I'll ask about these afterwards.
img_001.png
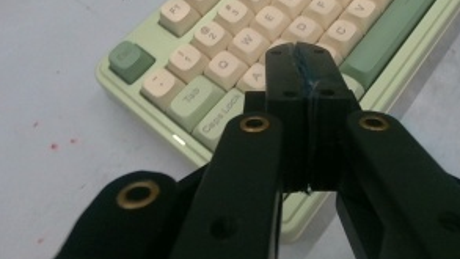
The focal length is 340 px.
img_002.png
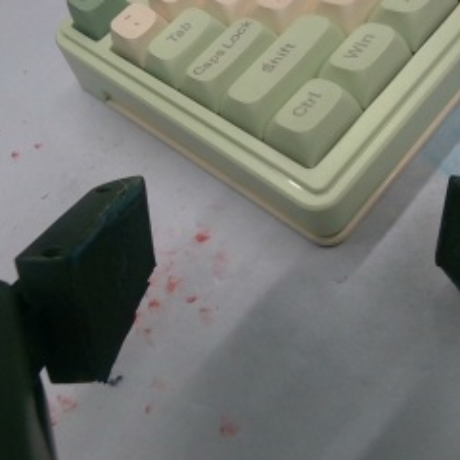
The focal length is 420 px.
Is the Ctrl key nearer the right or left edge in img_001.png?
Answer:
Left
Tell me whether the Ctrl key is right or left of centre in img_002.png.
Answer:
Right
